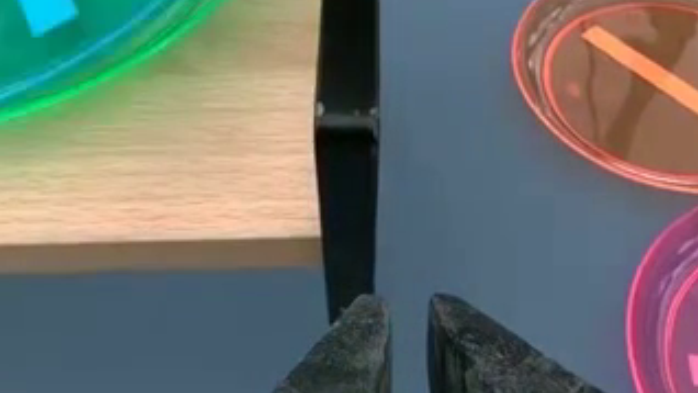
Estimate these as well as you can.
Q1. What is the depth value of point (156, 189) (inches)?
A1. 5.9 in.

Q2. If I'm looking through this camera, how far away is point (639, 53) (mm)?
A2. 362 mm.

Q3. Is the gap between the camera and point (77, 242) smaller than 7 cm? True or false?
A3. False.

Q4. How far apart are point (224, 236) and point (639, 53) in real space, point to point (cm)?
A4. 29.0 cm.

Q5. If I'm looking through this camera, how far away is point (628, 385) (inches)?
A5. 10.3 in.

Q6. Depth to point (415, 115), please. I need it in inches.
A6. 13.7 in.

